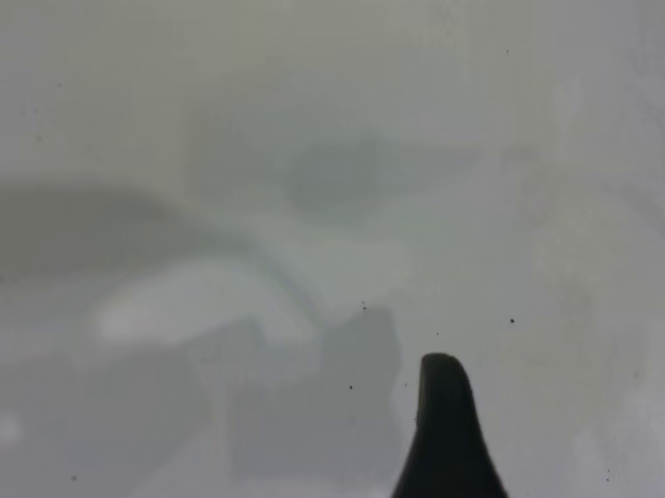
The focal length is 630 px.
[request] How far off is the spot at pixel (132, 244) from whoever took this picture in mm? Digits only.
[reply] 166
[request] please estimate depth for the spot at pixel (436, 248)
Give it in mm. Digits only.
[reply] 212
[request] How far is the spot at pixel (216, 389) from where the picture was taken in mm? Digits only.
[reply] 175
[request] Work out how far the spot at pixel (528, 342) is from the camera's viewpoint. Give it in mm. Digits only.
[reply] 229
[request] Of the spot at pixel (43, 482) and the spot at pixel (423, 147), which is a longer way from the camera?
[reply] spot at pixel (423, 147)
